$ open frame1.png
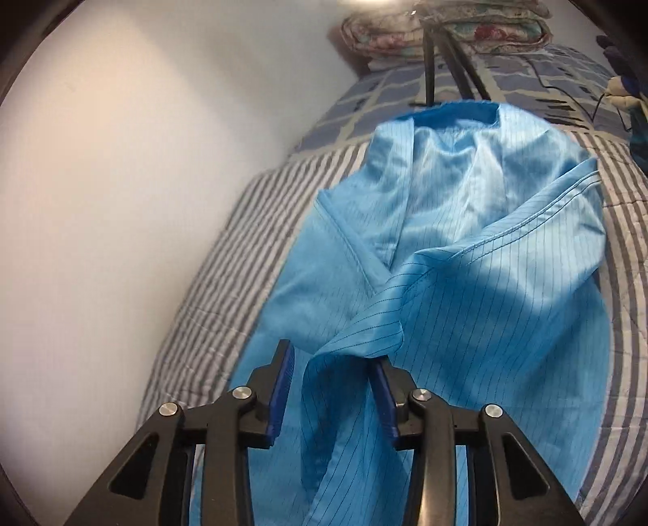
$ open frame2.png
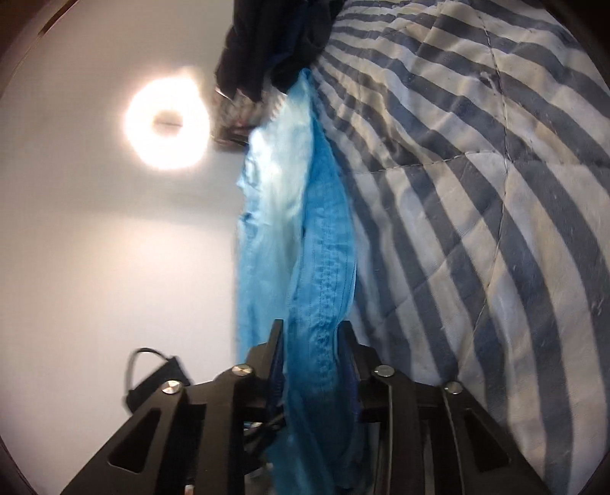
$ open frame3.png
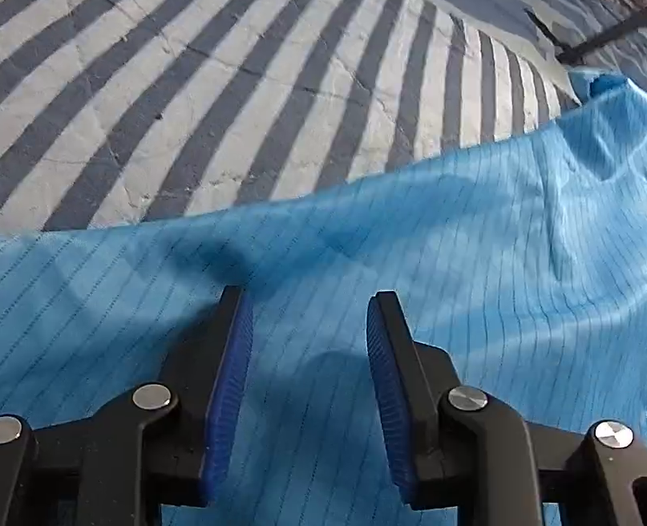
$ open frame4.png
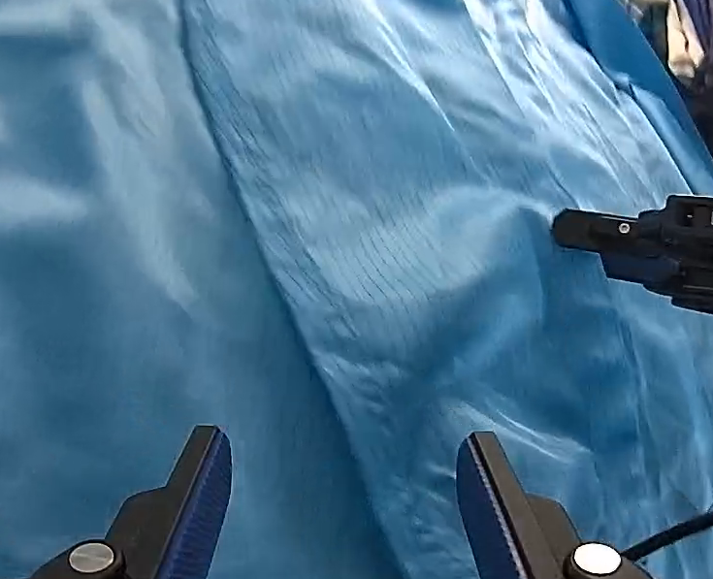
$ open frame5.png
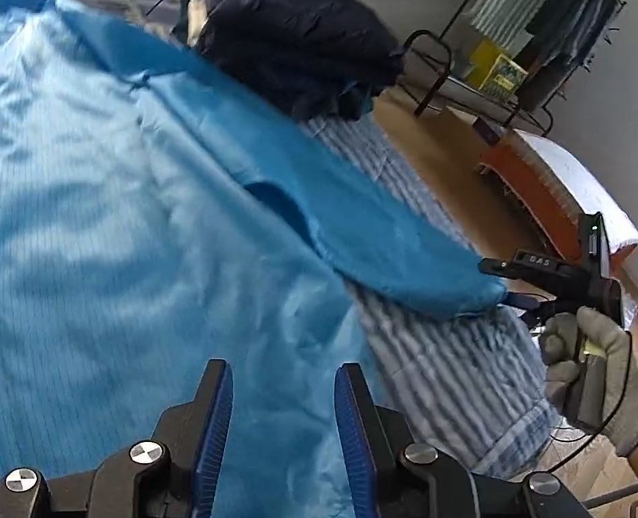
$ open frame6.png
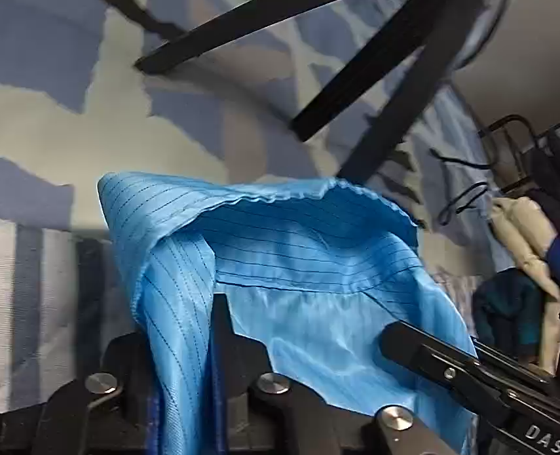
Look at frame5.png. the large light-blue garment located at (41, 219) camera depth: 0.276 metres.
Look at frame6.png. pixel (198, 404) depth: 0.088 metres.
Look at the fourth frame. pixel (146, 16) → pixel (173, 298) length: 0.144 metres.
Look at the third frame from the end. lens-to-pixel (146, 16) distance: 0.242 metres.
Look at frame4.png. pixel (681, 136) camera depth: 0.548 metres.
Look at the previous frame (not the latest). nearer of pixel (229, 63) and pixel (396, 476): Pixel (396, 476).
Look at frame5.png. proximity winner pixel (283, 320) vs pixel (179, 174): Pixel (283, 320).
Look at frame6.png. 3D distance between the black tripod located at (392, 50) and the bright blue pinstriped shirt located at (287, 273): 0.126 metres.
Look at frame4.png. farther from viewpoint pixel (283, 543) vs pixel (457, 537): Pixel (457, 537).
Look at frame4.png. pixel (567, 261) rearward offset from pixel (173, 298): 0.118 metres.
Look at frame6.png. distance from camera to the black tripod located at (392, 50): 0.191 metres.
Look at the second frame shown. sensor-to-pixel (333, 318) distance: 0.131 metres.
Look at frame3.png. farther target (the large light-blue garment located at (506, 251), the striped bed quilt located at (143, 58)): The large light-blue garment.
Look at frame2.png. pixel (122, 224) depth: 0.801 metres.
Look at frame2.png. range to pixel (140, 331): 0.629 metres.
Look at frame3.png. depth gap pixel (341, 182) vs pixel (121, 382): 0.052 metres.
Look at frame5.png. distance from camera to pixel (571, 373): 0.322 metres.
